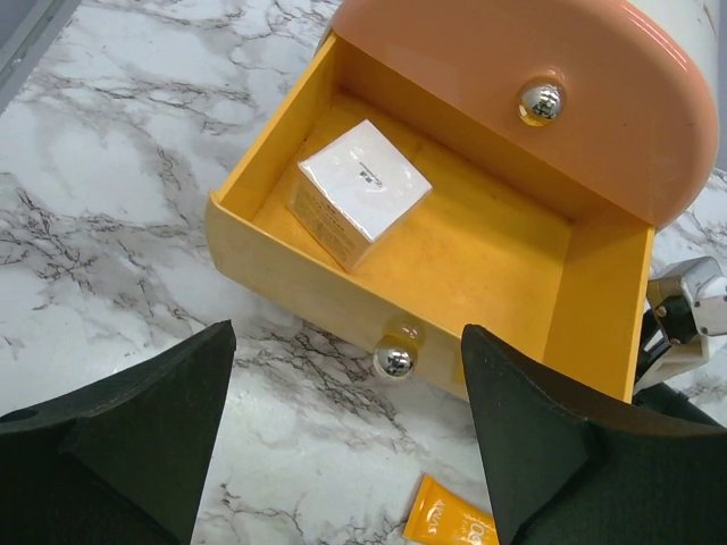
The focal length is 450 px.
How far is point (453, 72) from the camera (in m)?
0.22
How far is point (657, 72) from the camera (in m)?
0.19
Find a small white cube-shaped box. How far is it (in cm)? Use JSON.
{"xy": [359, 186], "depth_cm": 24.0}
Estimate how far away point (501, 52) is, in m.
0.21
